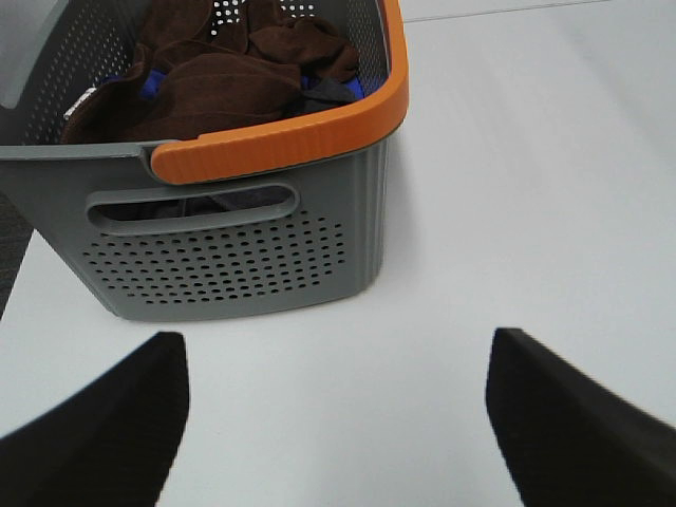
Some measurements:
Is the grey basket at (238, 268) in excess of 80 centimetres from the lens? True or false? False
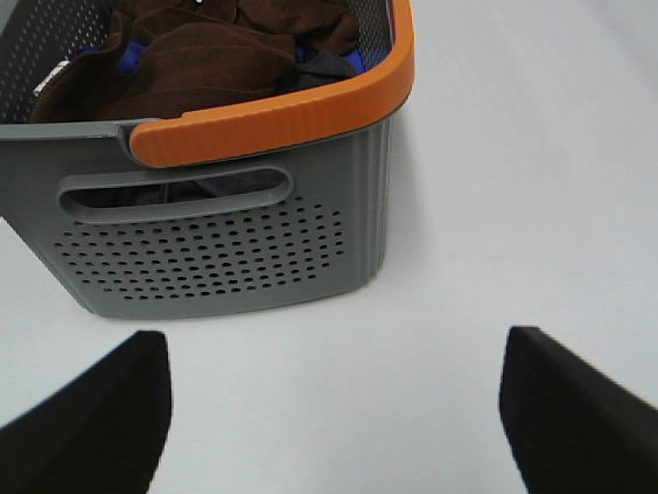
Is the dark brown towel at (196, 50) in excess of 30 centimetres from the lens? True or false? True
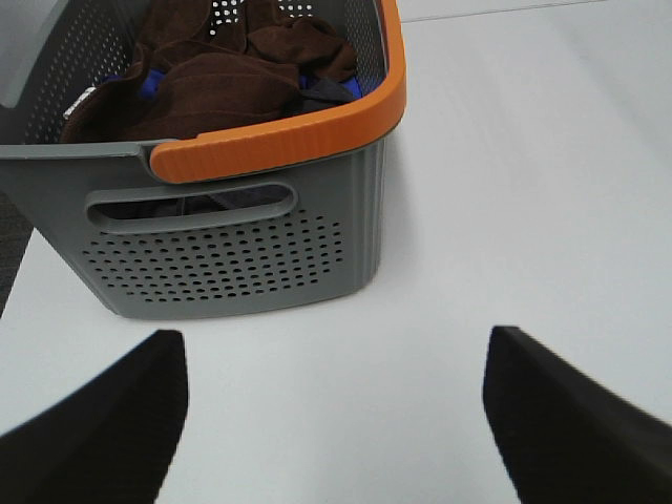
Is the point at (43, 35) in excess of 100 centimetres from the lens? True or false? False
